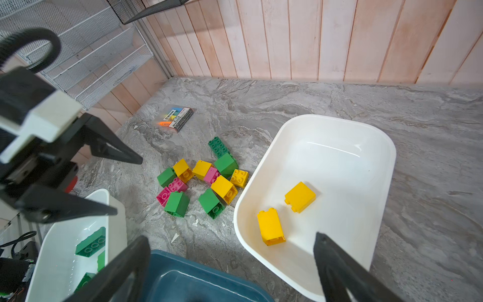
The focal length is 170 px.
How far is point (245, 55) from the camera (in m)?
0.573
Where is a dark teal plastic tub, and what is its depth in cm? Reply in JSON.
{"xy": [180, 280], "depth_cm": 28.5}
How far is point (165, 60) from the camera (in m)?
0.842
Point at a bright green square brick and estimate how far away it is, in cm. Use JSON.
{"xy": [178, 200], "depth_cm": 34.7}
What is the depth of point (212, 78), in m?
0.681
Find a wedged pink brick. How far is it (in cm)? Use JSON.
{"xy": [212, 175], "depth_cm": 35.5}
